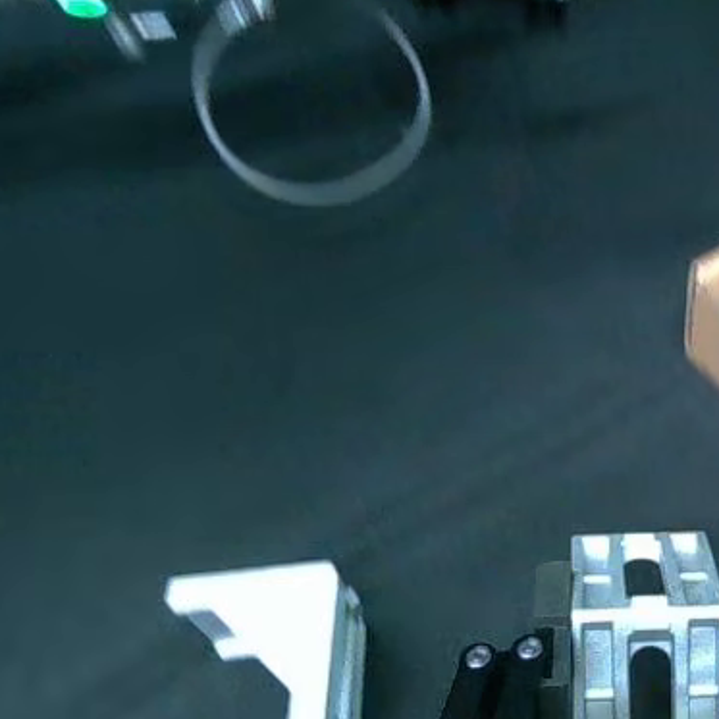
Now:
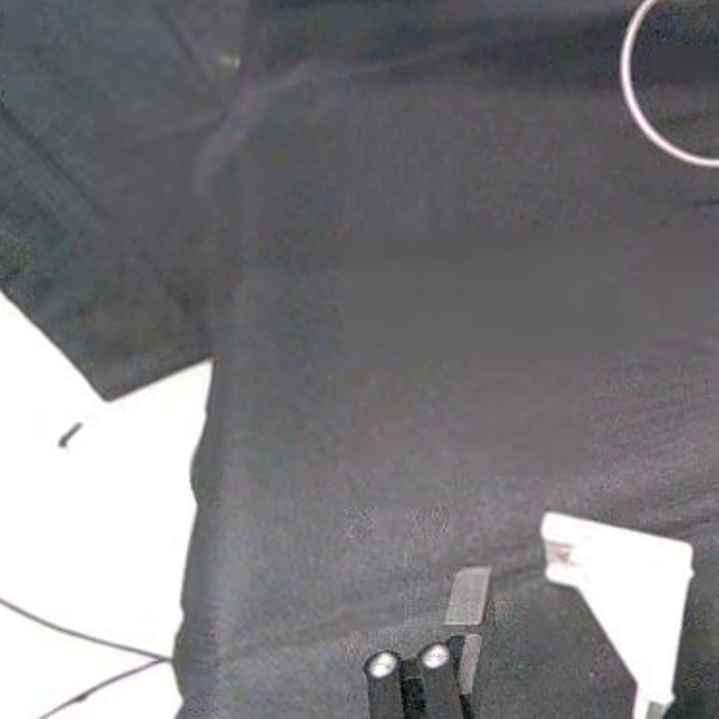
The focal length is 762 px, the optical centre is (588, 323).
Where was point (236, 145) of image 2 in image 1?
out of view
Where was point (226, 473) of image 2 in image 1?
out of view
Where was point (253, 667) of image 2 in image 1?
out of view
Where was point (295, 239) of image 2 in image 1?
out of view
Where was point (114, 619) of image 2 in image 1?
out of view
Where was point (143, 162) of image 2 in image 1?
out of view
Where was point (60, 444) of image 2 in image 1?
out of view
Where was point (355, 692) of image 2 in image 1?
out of view
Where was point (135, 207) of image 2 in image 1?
out of view
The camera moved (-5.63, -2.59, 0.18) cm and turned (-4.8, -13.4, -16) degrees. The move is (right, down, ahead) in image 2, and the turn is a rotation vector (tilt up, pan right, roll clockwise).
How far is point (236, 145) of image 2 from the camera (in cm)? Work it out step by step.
Match in image 1: out of view, so can't triangulate
Depth by eye ~ 34.4 cm
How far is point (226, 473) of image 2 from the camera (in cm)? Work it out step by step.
Match in image 1: out of view, so can't triangulate
Depth by eye ~ 25.0 cm
